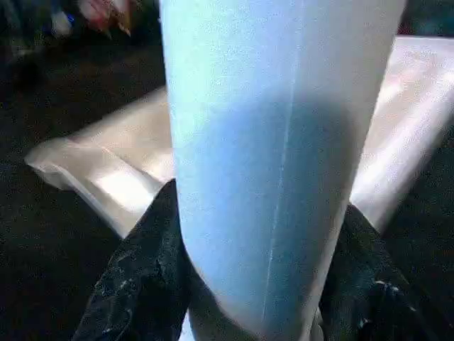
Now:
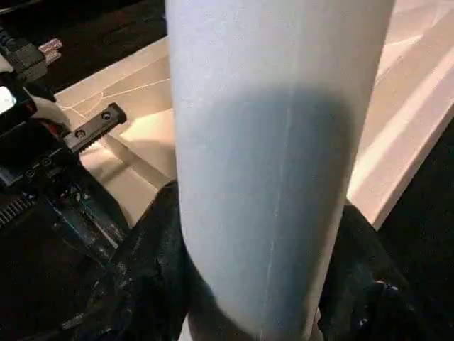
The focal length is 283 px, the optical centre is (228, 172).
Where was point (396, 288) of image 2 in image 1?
on the gripper
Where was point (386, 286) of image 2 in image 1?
on the gripper
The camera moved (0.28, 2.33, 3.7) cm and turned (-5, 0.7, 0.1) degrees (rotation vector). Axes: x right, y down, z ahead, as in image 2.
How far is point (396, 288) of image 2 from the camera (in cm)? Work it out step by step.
In image 1: it moves with the camera, so can't triangulate
Depth ≈ 5.9 cm
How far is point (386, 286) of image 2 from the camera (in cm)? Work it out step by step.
In image 1: it moves with the camera, so can't triangulate
Depth ≈ 6.0 cm
